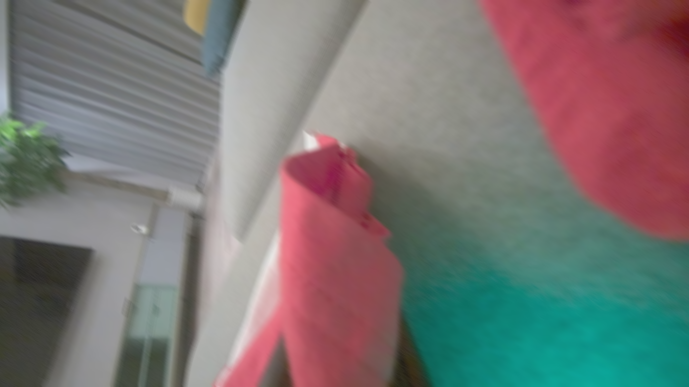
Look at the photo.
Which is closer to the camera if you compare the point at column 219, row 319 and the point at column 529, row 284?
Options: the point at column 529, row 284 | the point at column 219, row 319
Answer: the point at column 529, row 284
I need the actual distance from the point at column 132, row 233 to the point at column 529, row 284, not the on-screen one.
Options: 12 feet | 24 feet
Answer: 12 feet
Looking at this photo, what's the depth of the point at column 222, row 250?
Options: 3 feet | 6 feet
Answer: 6 feet
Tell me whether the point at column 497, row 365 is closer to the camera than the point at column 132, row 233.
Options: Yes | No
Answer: Yes
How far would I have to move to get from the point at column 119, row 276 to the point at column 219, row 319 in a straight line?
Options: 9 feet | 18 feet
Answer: 9 feet
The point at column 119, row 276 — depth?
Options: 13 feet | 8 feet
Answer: 8 feet
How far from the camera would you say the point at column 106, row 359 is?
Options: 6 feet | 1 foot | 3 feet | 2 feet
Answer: 6 feet
